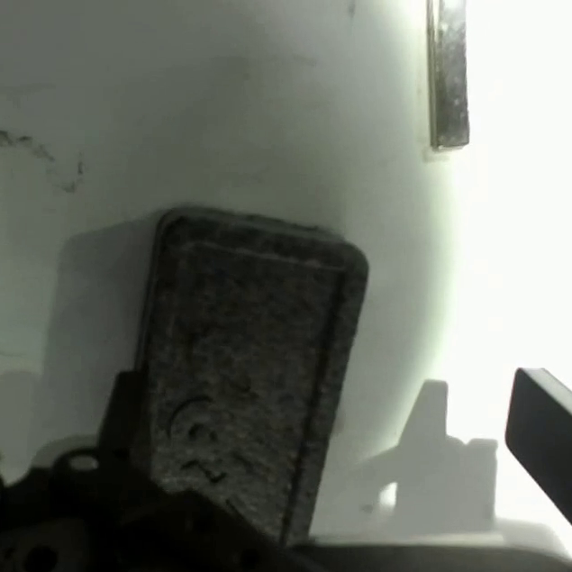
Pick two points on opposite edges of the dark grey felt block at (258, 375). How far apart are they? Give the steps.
Real size ≈ 5.4 cm
Edge pixels: (140, 348), (339, 395)
Size in pixels = √((339 − 140)² + (395 − 348)²) = 204 px
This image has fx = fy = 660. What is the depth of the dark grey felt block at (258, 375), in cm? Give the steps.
Depth = focal length × real size ÷ size in pixels = 660 × 5.4 ÷ 204 = 17.5 cm
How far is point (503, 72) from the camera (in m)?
0.179
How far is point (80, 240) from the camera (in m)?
0.177
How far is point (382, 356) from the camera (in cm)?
19.1
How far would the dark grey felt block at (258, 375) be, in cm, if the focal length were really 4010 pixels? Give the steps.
Depth = focal length × real size ÷ size in pixels = 4010 × 5.4 ÷ 204 = 106.1 cm
